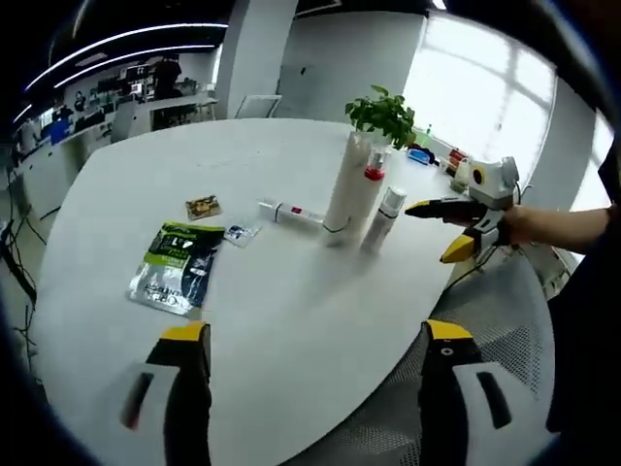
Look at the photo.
[request] I'd like the distance from the camera to the small spray bottle near (384, 218). Report lengths in m. Digits only.
[reply] 0.300
[request] Which one is deeper in the image, the plant near (383, 115) or point (394, 381)?
[reply] plant near (383, 115)
[request] How far is the table near (291, 320) from me, looking through this camera (m)? Digits only.
[reply] 0.227
